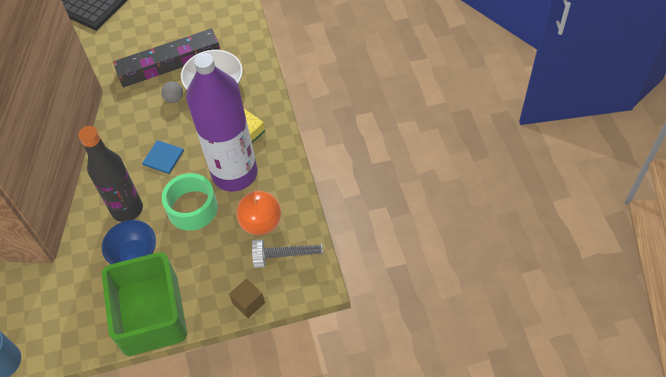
Prompt: Where along the depth axis is the tile @ 162,156, counting from the camera, in metres? Answer in a sentence.
Response: From where the picture was taken, the tile @ 162,156 is about 1.49 m away.

Prompt: Where along the depth axis is the box @ 163,57, counting from the camera, in metres? Answer in a sentence.
Response: From where the picture was taken, the box @ 163,57 is about 1.59 m away.

Prompt: Where along the depth axis is the bowl @ 128,241, counting from the camera, in metres? Answer in a sentence.
Response: From where the picture was taken, the bowl @ 128,241 is about 1.40 m away.

Prompt: Where along the depth axis is pixel 58,184, counting from the camera, in metres? Answer in a sentence.
Response: From where the picture was taken, pixel 58,184 is about 1.39 m away.

Prompt: Where along the depth axis is pixel 165,318, counting from the camera, in metres? Answer in a sentence.
Response: From where the picture was taken, pixel 165,318 is about 1.31 m away.

